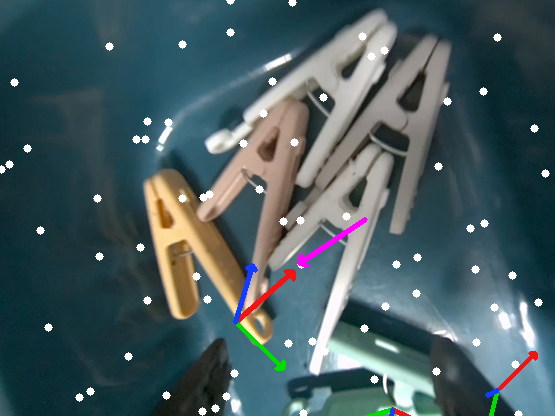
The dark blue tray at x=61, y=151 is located four inches from the end effector's fingertips.
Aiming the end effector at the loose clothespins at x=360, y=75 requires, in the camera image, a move up.
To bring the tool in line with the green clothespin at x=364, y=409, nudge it right.
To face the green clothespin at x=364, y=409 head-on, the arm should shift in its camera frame down.
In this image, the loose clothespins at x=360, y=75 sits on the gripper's right.
